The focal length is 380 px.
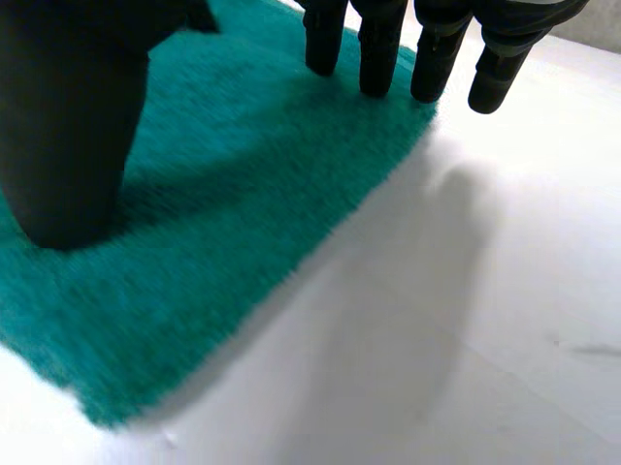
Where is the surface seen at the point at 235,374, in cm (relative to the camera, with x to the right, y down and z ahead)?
(-1.9, 3.9, 10.2)

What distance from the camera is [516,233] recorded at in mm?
160

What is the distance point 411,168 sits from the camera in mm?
181

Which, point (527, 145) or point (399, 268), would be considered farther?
point (527, 145)

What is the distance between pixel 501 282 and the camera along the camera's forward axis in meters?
0.139

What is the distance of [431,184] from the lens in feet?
0.573

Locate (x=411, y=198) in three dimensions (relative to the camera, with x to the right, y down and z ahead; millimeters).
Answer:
(45, -13, 164)

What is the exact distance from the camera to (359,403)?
0.331 ft

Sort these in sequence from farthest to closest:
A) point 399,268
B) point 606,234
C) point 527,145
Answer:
point 527,145
point 606,234
point 399,268

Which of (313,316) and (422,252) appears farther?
(422,252)

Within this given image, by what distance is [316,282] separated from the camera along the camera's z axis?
12.6cm

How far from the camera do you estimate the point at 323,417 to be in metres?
0.097

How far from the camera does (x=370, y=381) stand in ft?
0.346

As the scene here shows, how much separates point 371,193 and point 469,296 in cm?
5.7

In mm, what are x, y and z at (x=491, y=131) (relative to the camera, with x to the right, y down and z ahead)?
(111, -59, 230)

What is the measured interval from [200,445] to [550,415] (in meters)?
0.094

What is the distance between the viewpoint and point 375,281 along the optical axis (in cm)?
12.9

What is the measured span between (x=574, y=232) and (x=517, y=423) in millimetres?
102

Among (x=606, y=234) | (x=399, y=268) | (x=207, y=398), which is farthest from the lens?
(x=606, y=234)

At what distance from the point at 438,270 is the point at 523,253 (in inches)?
1.65

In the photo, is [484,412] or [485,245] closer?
[484,412]

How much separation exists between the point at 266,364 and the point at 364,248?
0.183ft

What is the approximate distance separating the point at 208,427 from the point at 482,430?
7.1 centimetres
